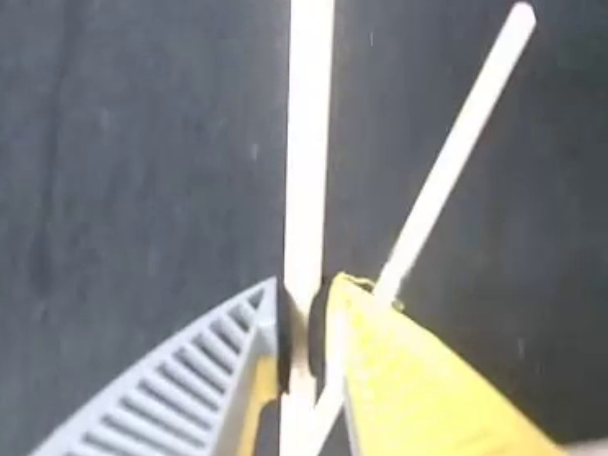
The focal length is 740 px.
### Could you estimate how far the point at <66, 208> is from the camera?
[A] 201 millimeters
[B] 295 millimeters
[A]

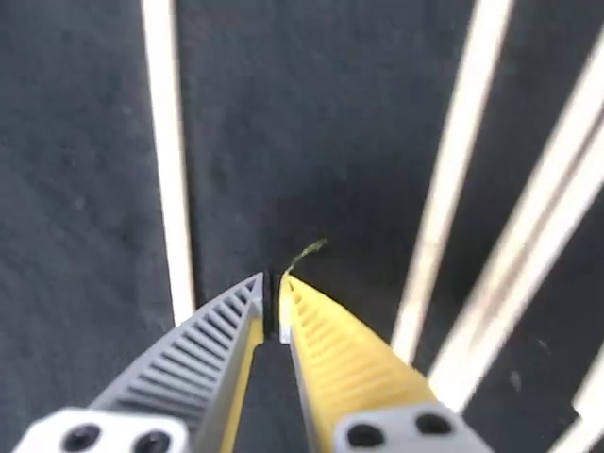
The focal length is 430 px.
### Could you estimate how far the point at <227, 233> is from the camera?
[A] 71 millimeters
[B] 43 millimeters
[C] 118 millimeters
[C]

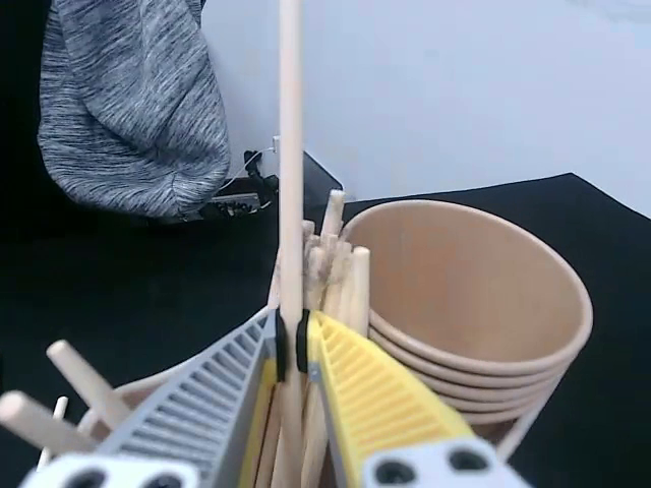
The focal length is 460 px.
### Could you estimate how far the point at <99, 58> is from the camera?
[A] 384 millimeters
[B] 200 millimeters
[A]

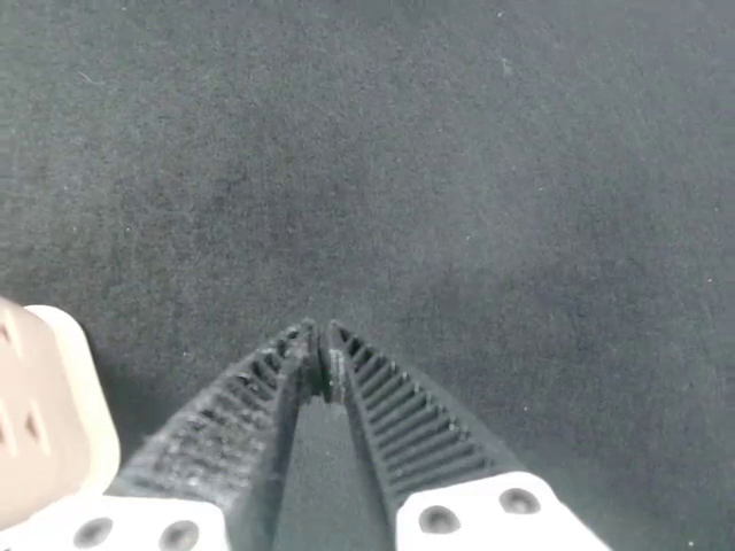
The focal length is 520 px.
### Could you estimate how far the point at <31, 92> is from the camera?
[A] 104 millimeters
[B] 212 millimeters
[B]

